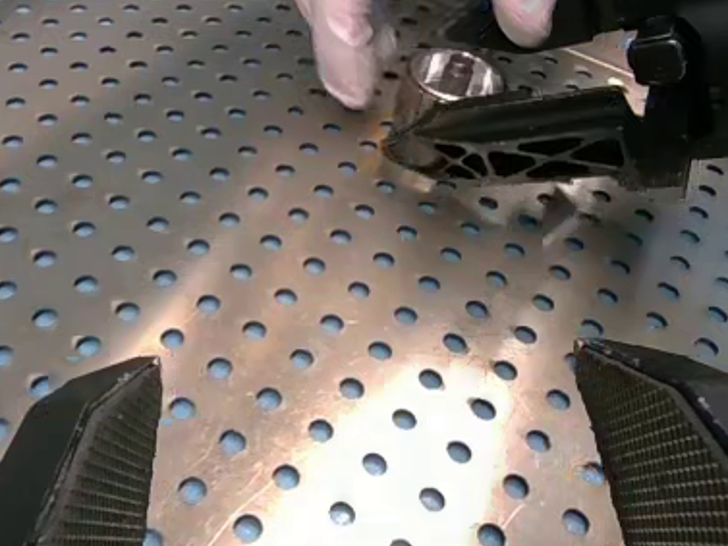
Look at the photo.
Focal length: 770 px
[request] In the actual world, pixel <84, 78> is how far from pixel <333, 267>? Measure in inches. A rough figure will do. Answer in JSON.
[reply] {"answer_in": 5}
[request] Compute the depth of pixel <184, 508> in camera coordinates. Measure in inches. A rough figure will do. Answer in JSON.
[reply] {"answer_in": 7}
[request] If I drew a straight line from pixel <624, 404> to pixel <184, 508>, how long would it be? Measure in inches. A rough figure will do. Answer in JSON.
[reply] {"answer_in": 5}
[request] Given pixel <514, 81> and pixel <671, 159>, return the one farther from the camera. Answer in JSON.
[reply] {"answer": "pixel <514, 81>"}
